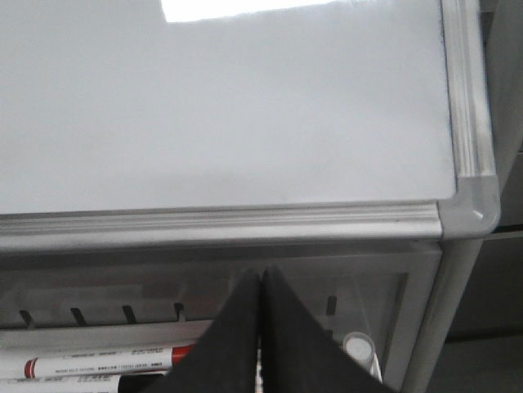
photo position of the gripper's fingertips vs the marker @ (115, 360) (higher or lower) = higher
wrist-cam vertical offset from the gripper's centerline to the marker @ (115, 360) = 0.164 metres down
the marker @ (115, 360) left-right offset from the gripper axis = 0.114 metres to the left
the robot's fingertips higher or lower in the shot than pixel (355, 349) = higher
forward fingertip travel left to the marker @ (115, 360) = 0.150 metres
